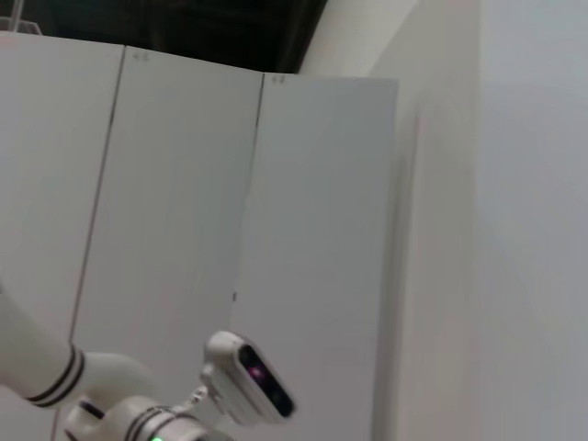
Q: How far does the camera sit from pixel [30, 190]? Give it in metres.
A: 1.47
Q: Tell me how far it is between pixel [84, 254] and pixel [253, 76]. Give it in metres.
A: 0.65
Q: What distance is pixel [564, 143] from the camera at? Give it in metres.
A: 0.75
